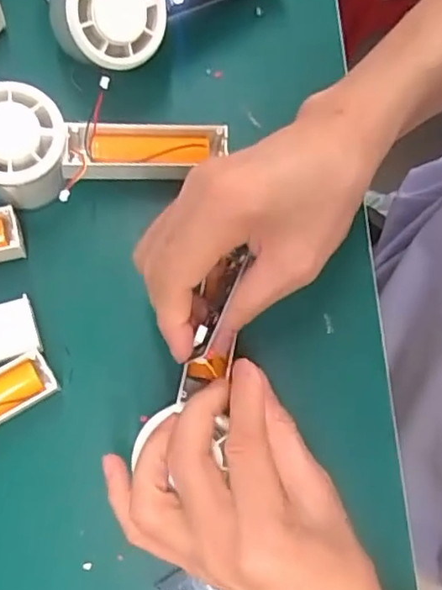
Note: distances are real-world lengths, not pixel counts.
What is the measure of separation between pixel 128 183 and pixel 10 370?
13.5 cm

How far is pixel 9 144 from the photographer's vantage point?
0.316 metres

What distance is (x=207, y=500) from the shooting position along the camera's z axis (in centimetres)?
26.4

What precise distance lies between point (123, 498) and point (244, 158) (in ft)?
0.576

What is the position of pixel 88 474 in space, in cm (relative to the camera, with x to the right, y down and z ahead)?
(-7.9, 10.7, 34.5)

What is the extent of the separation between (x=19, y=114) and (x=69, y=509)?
22.4 centimetres

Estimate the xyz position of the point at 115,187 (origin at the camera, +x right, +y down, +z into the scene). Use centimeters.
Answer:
(-6.7, -6.7, 37.2)

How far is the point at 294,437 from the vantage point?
0.957 feet

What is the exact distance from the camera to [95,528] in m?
0.338

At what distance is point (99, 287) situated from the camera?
0.374 m

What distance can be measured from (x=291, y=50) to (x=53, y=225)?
0.233 m

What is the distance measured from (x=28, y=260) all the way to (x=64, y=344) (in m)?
0.057

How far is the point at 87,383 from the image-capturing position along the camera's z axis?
355mm

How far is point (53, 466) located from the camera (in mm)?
341

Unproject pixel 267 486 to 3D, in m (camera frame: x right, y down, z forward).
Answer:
(0.019, 0.082, 0.253)

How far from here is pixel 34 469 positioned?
338 mm

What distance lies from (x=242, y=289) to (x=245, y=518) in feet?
0.356

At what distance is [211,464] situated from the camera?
27.1 cm
